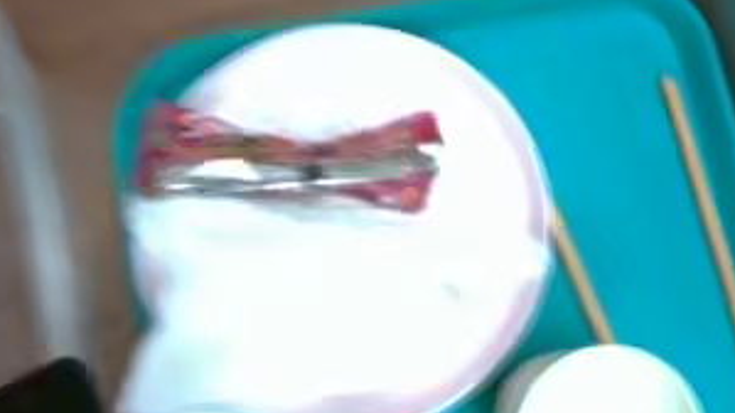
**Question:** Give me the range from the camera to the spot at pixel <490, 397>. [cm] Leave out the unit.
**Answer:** 38.8

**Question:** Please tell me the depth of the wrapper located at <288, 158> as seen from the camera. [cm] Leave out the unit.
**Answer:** 35.6

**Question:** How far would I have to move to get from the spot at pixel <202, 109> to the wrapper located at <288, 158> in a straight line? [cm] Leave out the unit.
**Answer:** 5.3

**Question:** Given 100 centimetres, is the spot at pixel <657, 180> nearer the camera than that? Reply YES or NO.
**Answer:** YES

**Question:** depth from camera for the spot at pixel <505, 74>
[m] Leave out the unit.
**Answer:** 0.405

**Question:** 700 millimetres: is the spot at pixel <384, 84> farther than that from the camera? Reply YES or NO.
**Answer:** NO

